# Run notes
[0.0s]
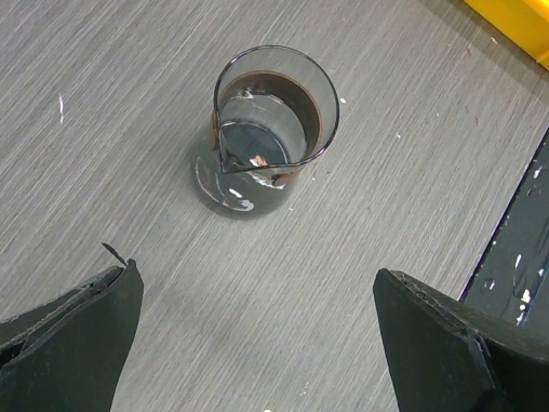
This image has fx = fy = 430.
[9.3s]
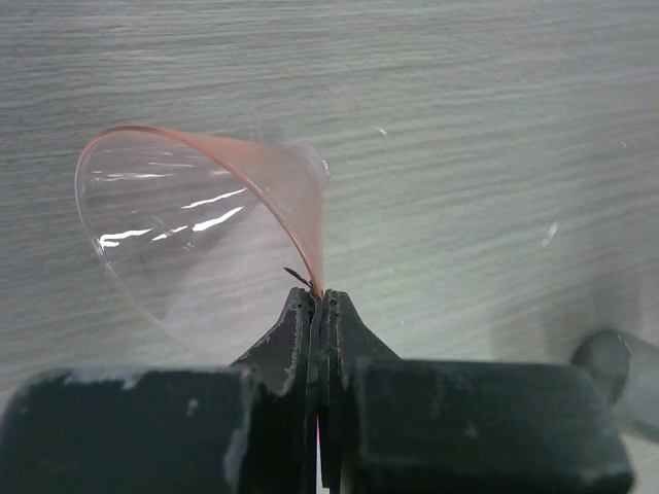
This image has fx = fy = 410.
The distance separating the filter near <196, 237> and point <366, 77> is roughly 6.0 in.
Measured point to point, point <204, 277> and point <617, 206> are 14.2 in apart.
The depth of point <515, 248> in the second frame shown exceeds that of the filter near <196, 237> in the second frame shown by 3.4 in.
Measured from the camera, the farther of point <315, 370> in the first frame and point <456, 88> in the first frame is point <456, 88> in the first frame.
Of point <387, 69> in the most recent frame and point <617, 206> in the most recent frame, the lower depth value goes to point <387, 69> in the most recent frame.
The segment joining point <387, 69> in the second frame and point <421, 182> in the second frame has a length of 3.2 in.
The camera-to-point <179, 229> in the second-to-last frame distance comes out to 13.3 in.
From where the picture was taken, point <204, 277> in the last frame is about 9.6 in away.
